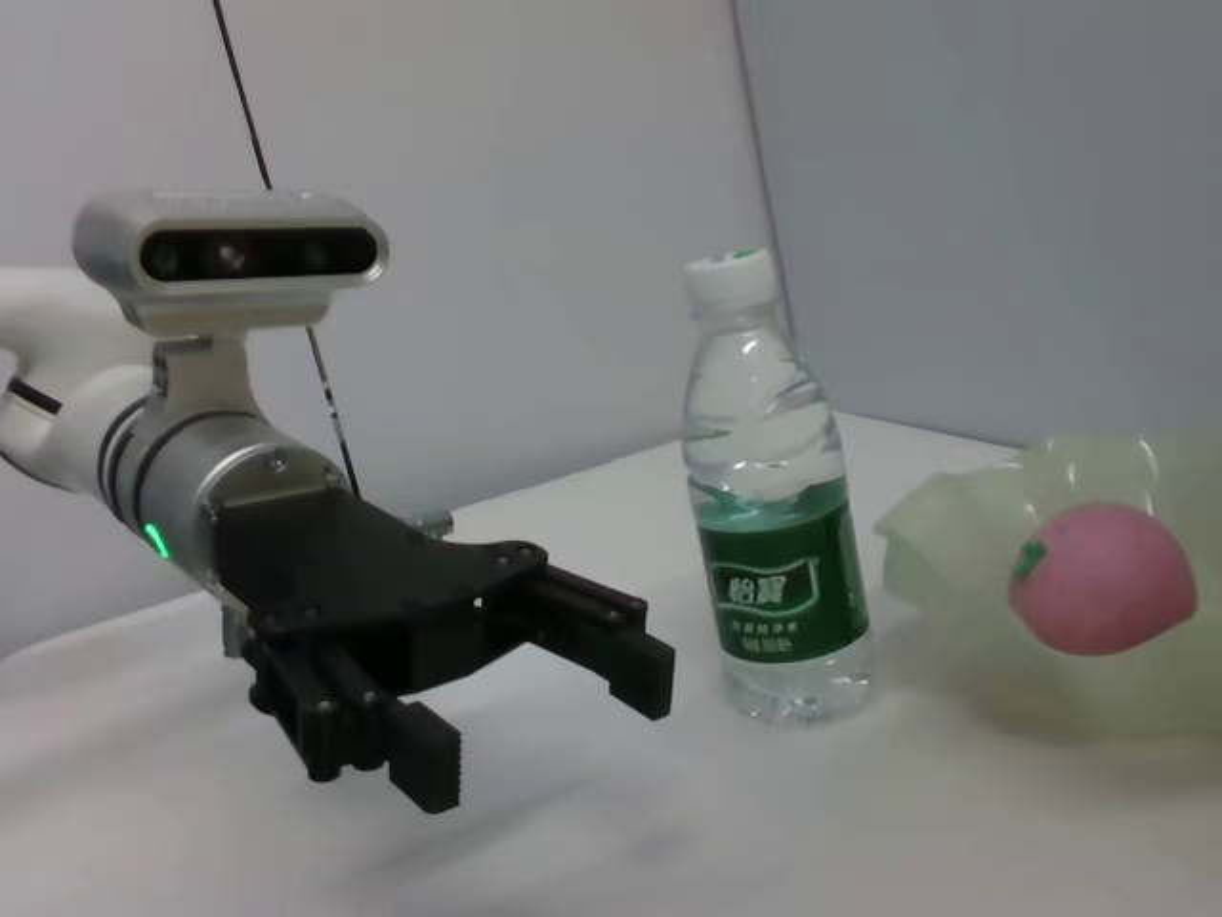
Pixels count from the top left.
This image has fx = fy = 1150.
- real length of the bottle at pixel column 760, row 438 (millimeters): 175
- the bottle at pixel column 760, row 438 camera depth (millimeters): 415
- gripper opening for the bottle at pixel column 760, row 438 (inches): 2
